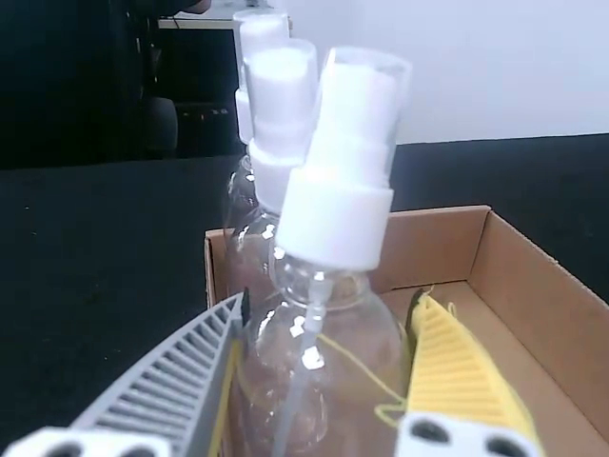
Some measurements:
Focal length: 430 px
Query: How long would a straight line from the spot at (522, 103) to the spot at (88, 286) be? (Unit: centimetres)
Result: 82.3
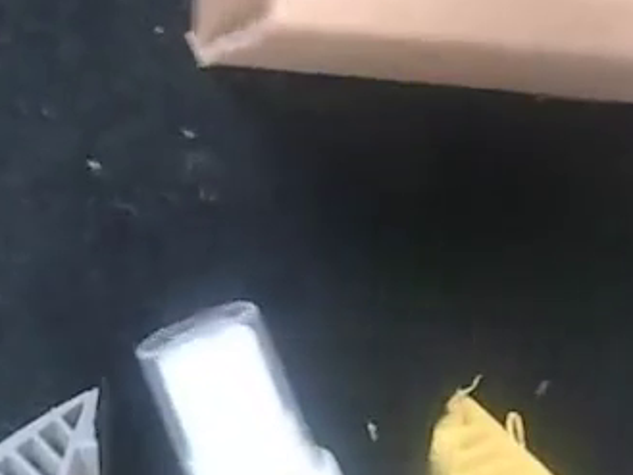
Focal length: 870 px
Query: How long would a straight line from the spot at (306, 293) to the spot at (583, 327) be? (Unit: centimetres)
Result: 4.7
